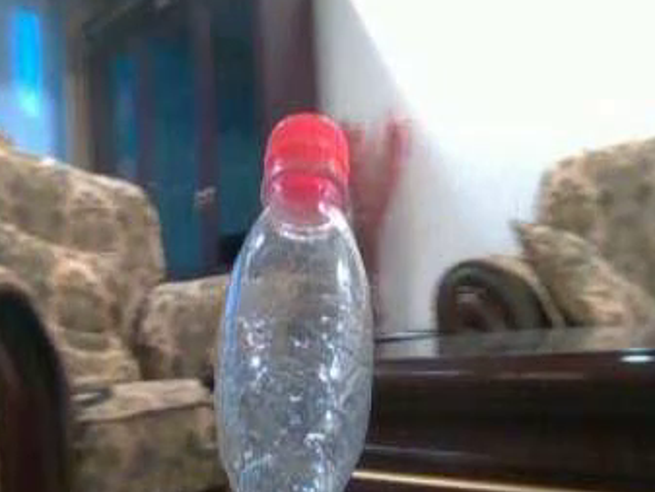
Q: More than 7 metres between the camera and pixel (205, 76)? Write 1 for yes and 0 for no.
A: 0
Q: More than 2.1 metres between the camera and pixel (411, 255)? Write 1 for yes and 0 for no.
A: 1
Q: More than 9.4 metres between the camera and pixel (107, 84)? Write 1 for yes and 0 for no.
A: 0
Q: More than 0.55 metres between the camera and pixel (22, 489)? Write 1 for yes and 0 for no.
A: 1
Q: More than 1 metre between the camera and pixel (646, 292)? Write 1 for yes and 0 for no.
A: 1
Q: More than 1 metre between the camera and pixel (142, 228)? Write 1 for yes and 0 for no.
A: 1
